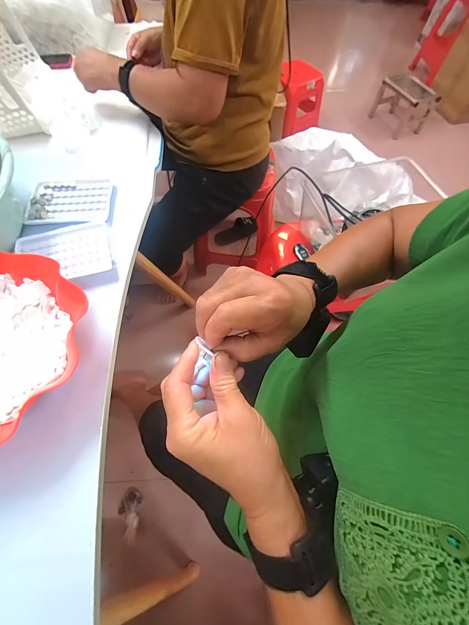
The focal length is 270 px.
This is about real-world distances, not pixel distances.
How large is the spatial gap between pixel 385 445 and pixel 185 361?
15.3 cm

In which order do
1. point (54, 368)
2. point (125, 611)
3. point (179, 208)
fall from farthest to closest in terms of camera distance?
point (179, 208)
point (125, 611)
point (54, 368)

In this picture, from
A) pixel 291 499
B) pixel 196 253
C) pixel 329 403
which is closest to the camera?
pixel 291 499

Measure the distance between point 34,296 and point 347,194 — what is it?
4.182ft

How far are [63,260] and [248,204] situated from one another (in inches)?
26.36

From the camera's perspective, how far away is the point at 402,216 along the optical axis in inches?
12.95

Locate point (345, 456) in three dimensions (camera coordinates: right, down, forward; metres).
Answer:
(0.082, 0.107, 0.200)

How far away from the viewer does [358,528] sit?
17.1 cm

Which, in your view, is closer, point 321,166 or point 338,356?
point 338,356

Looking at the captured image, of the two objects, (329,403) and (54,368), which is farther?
(54,368)

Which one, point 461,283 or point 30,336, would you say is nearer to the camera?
point 461,283

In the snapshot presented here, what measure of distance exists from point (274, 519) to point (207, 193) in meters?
0.714

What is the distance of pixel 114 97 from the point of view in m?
0.666

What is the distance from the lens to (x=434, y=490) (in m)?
0.151

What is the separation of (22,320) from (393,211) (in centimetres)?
48.5

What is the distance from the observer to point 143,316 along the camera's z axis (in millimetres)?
1101

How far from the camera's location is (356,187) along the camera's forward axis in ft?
3.937

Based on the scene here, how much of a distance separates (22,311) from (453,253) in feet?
1.494

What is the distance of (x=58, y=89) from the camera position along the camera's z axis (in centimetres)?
67.7

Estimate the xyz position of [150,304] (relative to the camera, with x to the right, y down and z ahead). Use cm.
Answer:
(-35.4, -3.6, 112.8)

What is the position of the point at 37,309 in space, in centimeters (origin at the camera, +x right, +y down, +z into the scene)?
(-25.0, -0.4, 33.6)

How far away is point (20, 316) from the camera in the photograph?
33.3 centimetres

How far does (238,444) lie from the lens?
0.594ft
